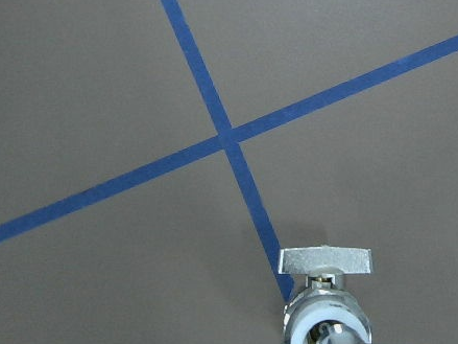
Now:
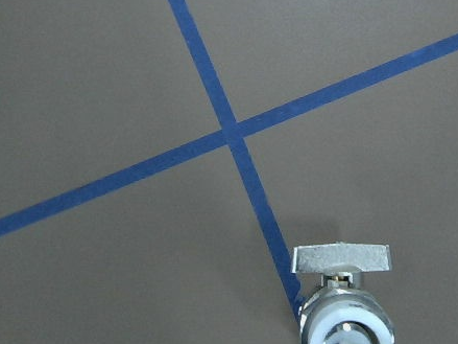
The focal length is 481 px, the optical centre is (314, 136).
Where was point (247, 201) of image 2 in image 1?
[242, 203]
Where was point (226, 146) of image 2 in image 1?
[222, 151]
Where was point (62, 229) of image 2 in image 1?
[65, 232]
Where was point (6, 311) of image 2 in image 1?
[13, 310]
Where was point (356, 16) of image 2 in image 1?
[345, 25]
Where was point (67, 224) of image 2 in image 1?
[70, 227]
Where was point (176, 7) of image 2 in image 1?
[173, 19]
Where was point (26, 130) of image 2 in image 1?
[31, 137]
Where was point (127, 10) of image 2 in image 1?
[127, 22]
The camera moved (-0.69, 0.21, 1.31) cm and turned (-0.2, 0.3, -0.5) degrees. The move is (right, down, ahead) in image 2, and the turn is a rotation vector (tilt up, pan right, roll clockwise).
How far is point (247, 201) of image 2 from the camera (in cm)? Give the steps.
Same point in image 1: (242, 203)
Lens distortion: small
Without the rotation = (242, 203) rotated by (0.2, -0.3, 0.5) degrees = (239, 201)
Disparity in x = 239 - 247 = -8 px, too small to triangulate
Depth ≈ 28.9 cm
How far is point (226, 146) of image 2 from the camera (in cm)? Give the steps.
Same point in image 1: (222, 151)
Lens distortion: small
Without the rotation = (222, 151) rotated by (0.2, -0.3, 0.5) degrees = (219, 149)
Disparity in x = 219 - 226 = -7 px, too small to triangulate
Depth ≈ 29.4 cm
